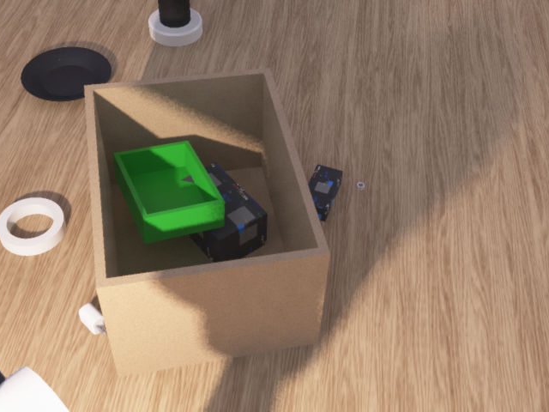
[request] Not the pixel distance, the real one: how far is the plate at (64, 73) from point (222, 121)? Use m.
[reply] ~0.45 m.
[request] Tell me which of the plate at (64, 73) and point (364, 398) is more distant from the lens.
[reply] The plate at (64, 73).
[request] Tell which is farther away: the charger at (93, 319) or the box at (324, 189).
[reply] The box.
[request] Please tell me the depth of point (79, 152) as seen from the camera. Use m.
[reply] ~1.40 m.
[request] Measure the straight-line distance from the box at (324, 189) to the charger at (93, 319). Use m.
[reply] ~0.45 m.
